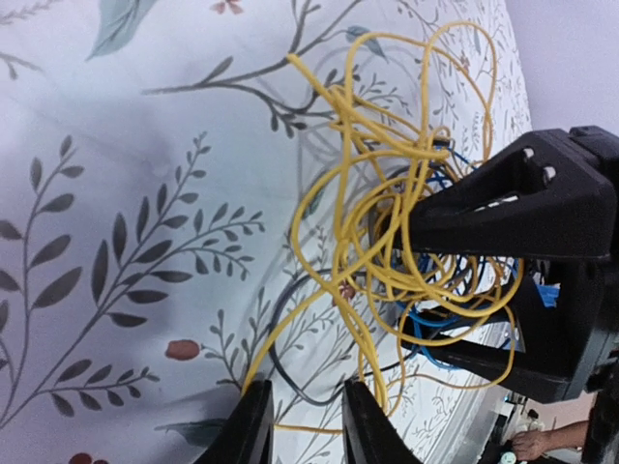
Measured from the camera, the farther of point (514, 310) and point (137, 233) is point (514, 310).
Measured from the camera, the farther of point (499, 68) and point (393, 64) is point (499, 68).
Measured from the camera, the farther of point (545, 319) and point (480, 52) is point (480, 52).
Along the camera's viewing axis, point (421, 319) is 14 cm out.
